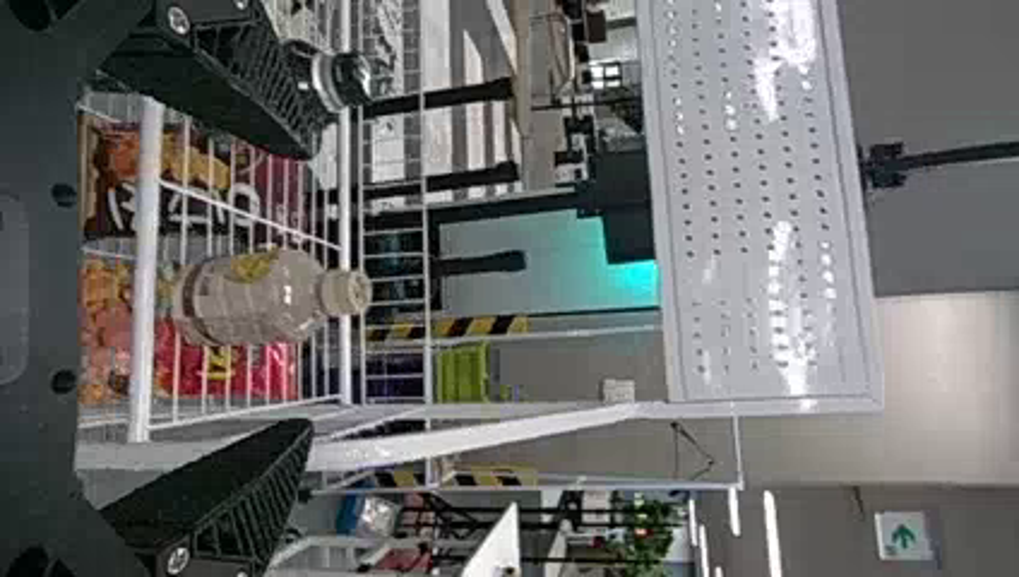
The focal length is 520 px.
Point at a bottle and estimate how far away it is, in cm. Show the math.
Location: (253, 299)
Edge pixels: (173, 300), (370, 292)
Size in pixels = √((370 − 173)² + (300 − 292)²) = 197 px
Real size ≈ 12.6 cm
Depth = focal length × real size / size in pixels = 520 × 12.6 / 197 = 33.3 cm
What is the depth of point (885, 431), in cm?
188.9
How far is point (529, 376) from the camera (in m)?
2.201
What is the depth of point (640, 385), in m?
2.079
